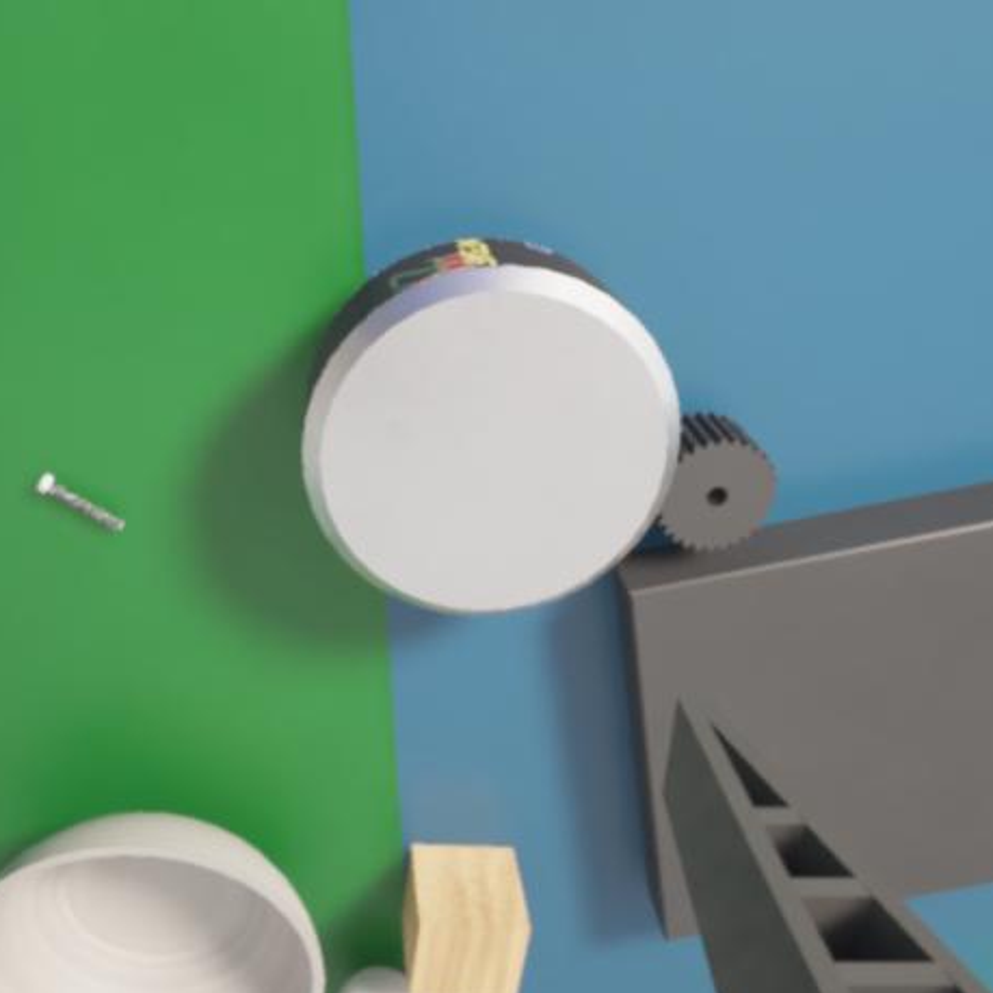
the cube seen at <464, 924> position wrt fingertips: right 4 cm, down 16 cm, forward 11 cm
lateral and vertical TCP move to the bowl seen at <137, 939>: left 6 cm, down 20 cm
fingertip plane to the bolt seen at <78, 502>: 14 cm
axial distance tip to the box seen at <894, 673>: 13 cm
